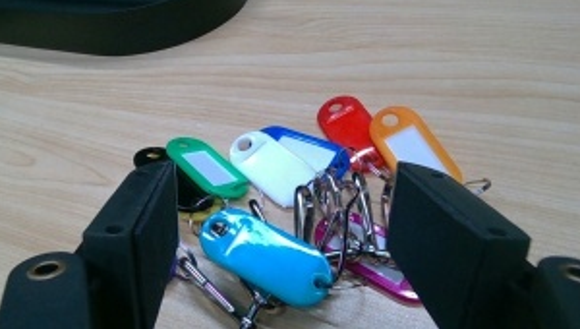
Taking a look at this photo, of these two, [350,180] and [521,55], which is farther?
[521,55]

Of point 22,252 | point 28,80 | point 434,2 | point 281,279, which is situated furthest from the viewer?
point 434,2

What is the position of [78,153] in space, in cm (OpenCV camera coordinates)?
(-10.8, -0.5, 20.4)

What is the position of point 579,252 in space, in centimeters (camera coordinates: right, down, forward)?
(10.0, 3.1, 15.6)

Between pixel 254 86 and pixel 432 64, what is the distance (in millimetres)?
96

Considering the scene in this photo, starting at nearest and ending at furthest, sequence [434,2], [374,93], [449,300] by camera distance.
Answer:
[449,300]
[374,93]
[434,2]

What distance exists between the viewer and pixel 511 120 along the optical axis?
0.666 ft

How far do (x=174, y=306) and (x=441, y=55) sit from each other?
19.2 centimetres

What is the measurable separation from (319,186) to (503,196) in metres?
0.073

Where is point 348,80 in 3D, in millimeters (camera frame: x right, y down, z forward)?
(31, -45, 232)

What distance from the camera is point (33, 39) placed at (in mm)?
275

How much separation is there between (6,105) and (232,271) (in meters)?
0.193

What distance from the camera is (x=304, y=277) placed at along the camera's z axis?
139 millimetres

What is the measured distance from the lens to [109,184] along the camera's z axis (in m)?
0.188

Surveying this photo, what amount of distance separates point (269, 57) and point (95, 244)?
0.655ft

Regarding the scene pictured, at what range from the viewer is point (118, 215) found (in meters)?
0.075

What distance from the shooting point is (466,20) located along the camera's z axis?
0.265m

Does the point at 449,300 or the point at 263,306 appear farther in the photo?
the point at 263,306

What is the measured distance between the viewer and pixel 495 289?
7.6cm

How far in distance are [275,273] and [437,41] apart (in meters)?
0.178

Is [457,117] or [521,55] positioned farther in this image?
[521,55]

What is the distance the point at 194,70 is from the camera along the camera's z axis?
24.7 cm

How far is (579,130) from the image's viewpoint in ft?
0.646
